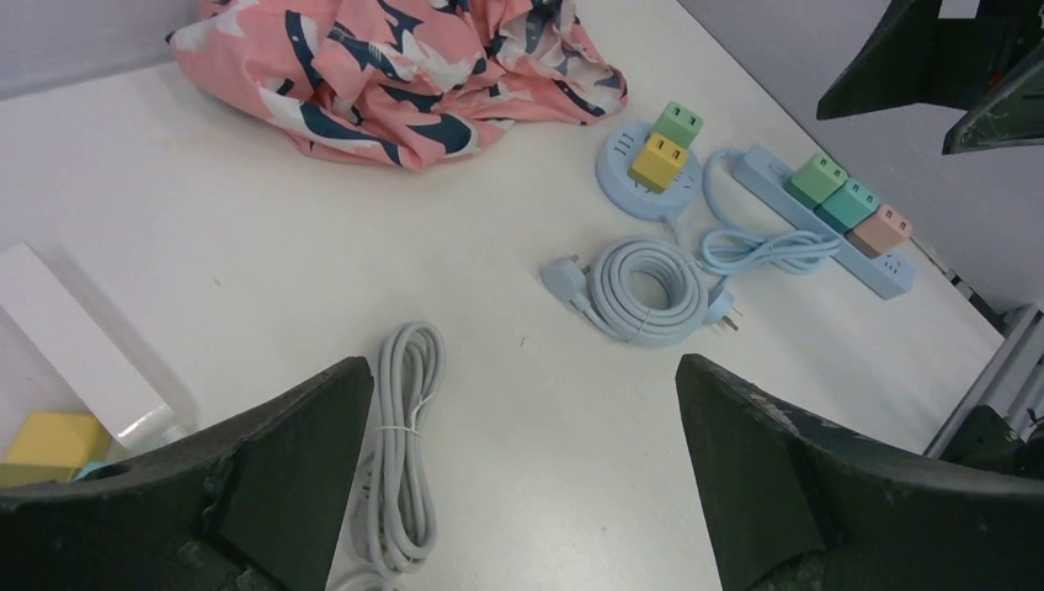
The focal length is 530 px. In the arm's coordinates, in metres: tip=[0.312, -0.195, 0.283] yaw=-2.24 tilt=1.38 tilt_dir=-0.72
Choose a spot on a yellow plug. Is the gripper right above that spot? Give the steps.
Yellow plug: pixel (660, 161)
Going straight down, the gripper lands at: (441, 498)
Gap right in the image ≈ 0.177 m
Gap up in the image ≈ 0.292 m
Image right, in the arm's axes = (cos(yaw), sin(yaw)) = (cos(-2.24), sin(-2.24)) = (-0.620, -0.784)
Image up, in the arm's axes = (-sin(yaw), cos(yaw)) = (0.784, -0.620)
Move = gap right × image right + gap up × image up = 0.177 × (-0.620, -0.784) + 0.292 × (0.784, -0.620) = (0.119, -0.320) m
Target = tip + move = (0.312, -0.195) + (0.119, -0.320) = (0.431, -0.515) m
Length of the move = √(0.119² + (-0.320)²) = 0.341 m
Lined up (within 0.02 m)? 0.341 ≥ 0.02, so no
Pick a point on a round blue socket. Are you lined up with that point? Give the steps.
Round blue socket: pixel (628, 197)
Going straight down, the gripper lands at: (441, 498)
Gap right in the image ≈ 0.163 m
Gap up in the image ≈ 0.283 m
Image right, in the arm's axes = (cos(yaw), sin(yaw)) = (cos(-2.24), sin(-2.24)) = (-0.620, -0.784)
Image up, in the arm's axes = (-sin(yaw), cos(yaw)) = (0.784, -0.620)
Move = gap right × image right + gap up × image up = 0.163 × (-0.620, -0.784) + 0.283 × (0.784, -0.620) = (0.121, -0.303) m
Target = tip + move = (0.312, -0.195) + (0.121, -0.303) = (0.433, -0.498) m
Length of the move = √(0.121² + (-0.303)²) = 0.326 m
Lined up (within 0.02 m)? 0.326 ≥ 0.02, so no
